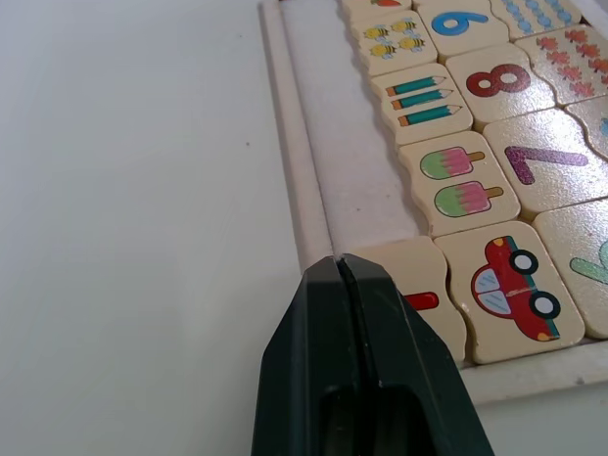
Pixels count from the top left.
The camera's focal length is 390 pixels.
**Do you think pixel 422,331 or pixel 441,212 is closer to the camera?**
pixel 422,331

**Estimate the real-world distance between pixel 565,16 and pixel 578,280. Measure in cm. Number only.**
12.2

**Can you tell how far pixel 565,16 is from the camera in cm? Number only.**
15.8

